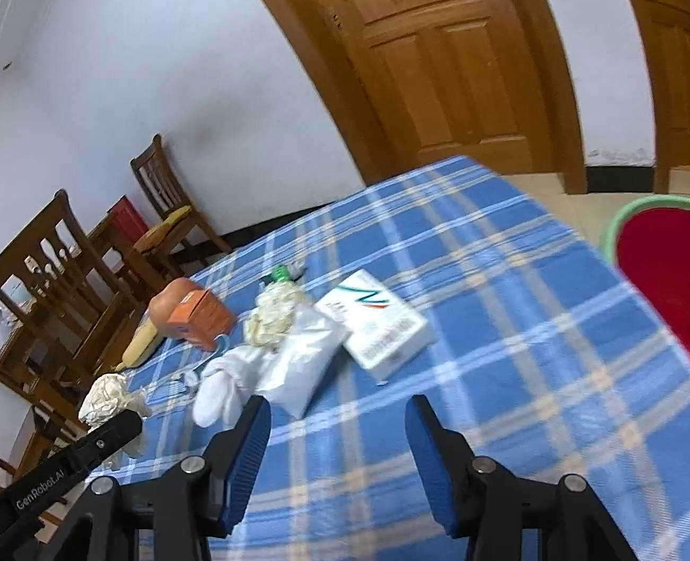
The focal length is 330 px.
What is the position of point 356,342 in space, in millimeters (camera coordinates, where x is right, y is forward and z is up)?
(8, 208, -40)

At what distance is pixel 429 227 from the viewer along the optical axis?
30.9cm

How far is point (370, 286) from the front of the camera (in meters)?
0.244

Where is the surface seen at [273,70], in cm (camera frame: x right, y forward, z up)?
(-28.7, 115.1, 89.8)

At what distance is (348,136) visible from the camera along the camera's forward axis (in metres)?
1.290

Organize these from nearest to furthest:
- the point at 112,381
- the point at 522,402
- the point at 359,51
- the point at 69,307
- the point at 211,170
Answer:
the point at 522,402 < the point at 112,381 < the point at 69,307 < the point at 359,51 < the point at 211,170

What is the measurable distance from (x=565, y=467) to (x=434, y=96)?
148.7cm

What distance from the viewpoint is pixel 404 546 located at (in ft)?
0.379

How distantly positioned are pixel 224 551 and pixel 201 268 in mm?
2152

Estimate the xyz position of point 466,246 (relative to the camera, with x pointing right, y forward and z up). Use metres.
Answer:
(0.104, 0.265, 0.031)

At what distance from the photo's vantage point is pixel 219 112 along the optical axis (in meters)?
1.362

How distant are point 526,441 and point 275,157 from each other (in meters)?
1.569

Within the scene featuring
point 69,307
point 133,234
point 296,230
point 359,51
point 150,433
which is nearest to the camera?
point 150,433

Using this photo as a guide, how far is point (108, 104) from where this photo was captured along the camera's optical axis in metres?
1.412

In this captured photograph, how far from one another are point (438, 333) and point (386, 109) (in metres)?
1.442

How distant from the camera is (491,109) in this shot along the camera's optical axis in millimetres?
1181

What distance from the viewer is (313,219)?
0.432 metres

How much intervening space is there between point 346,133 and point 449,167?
101.2cm

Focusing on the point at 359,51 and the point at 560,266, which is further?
the point at 359,51

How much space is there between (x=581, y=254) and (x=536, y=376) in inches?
4.49

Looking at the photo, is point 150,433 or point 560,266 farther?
point 150,433

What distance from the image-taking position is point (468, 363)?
182 millimetres

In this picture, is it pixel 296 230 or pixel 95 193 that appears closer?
pixel 296 230
